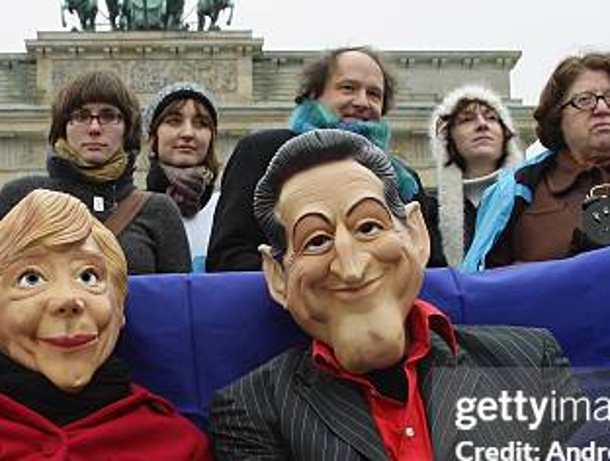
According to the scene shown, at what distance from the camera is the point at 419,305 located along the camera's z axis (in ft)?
9.13

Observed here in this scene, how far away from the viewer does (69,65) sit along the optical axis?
91.7 ft

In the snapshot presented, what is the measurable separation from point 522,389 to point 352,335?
440 mm

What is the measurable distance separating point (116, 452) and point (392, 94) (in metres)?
2.15

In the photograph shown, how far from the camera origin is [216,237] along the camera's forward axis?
3.76 metres

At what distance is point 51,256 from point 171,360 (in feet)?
1.53

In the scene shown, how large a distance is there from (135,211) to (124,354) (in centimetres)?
92

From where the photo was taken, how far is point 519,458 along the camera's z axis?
175 cm

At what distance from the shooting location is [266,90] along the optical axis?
92.5 feet

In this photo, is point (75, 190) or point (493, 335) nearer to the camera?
point (493, 335)

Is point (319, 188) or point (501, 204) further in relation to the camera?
point (501, 204)

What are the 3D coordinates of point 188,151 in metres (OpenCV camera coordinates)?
(-0.39, -0.27, 4.79)

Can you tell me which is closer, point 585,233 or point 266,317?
point 266,317

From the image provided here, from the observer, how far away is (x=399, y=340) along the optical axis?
8.67 feet

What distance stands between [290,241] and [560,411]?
3.98 feet

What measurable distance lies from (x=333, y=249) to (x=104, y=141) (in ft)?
5.00

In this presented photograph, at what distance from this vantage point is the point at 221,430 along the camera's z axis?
2.67 metres

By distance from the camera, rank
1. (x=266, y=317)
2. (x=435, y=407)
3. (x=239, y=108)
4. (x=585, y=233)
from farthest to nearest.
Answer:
(x=239, y=108), (x=585, y=233), (x=266, y=317), (x=435, y=407)

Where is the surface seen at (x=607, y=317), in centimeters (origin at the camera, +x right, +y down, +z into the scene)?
(67, 19, 315)

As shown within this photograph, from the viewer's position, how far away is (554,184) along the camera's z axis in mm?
3954

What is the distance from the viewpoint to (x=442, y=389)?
2.61m

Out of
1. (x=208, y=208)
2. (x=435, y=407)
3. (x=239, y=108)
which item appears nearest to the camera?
(x=435, y=407)

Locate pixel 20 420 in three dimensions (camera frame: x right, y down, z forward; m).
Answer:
(-0.52, 0.35, 2.61)
